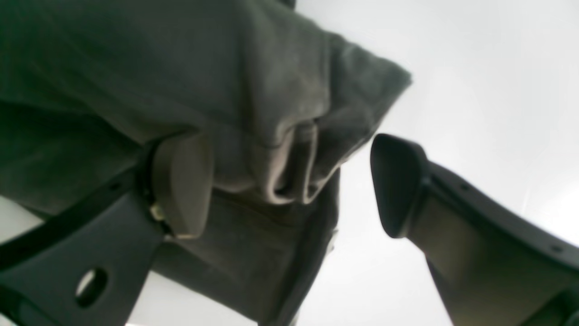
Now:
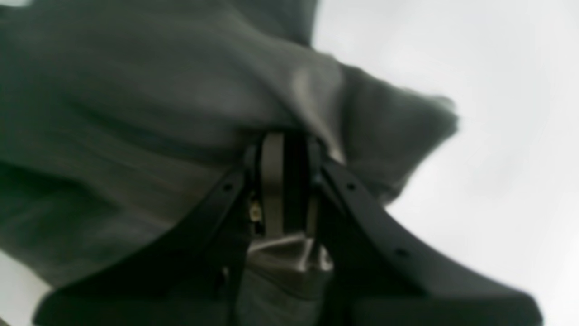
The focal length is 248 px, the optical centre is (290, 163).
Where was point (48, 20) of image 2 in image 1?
out of view
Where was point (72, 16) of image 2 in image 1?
out of view
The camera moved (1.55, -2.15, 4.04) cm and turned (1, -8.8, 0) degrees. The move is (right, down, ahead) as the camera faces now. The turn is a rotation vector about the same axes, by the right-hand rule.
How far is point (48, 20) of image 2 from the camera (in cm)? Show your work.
Same point in image 1: out of view, so can't triangulate
Depth ≈ 11.2 cm
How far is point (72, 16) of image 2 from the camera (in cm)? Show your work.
Same point in image 1: out of view, so can't triangulate
Depth ≈ 11.2 cm
